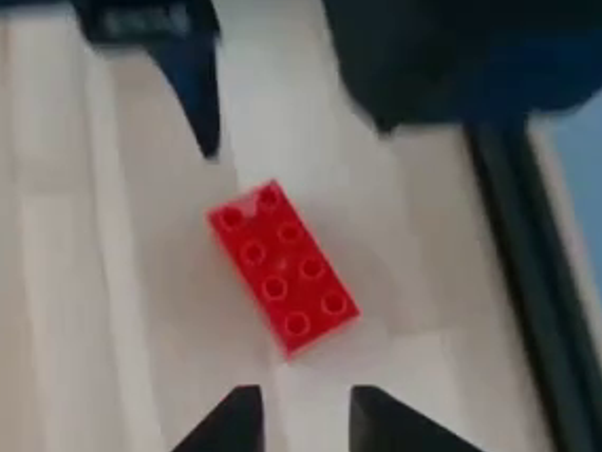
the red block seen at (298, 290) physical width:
3.2 cm
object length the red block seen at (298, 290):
6.6 cm
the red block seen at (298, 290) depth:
27.2 cm
